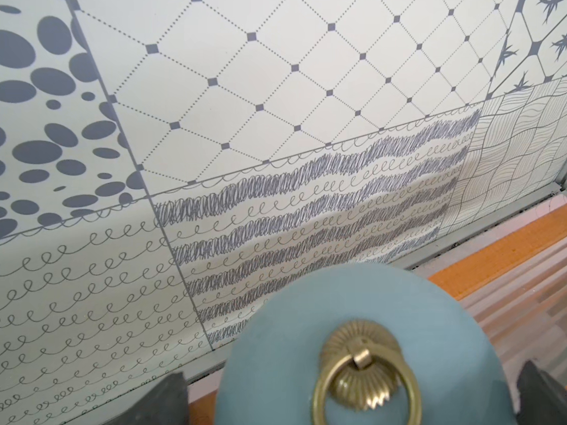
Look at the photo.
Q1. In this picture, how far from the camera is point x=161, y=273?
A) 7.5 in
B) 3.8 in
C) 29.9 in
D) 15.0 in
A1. D

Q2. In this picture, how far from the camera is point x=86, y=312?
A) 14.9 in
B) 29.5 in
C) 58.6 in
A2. A

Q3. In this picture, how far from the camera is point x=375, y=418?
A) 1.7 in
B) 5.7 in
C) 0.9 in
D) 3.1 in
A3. D

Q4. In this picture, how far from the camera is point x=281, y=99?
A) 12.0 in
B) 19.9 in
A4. A

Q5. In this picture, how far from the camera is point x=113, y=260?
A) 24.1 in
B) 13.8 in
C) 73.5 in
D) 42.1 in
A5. B

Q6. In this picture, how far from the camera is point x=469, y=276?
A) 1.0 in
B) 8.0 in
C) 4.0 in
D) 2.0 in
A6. B

